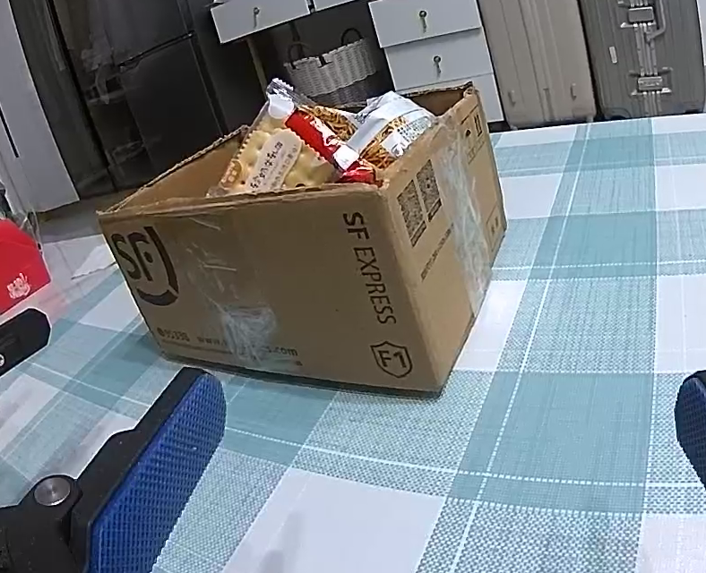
So how far away from us is the spot at pixel (212, 290) in this picture? [inches]
12.0 inches
At what distance from the camera does the spot at pixel (516, 118) appear? [inches]
75.7 inches
Which is the closer of the two, the spot at pixel (240, 397) or the spot at pixel (632, 98)?
The spot at pixel (240, 397)
Find the distance between the spot at pixel (671, 277) and the camera. [inches]
11.2 inches
Nearer to camera: the spot at pixel (448, 120), or the spot at pixel (298, 46)?
The spot at pixel (448, 120)
Taking depth into account, what's the distance between the spot at pixel (298, 46) and the spot at pixel (240, 397)? [inches]
89.6 inches
Measure the straight-line distance from the spot at pixel (671, 277) to the spot at pixel (632, 98). [inches]
67.2 inches
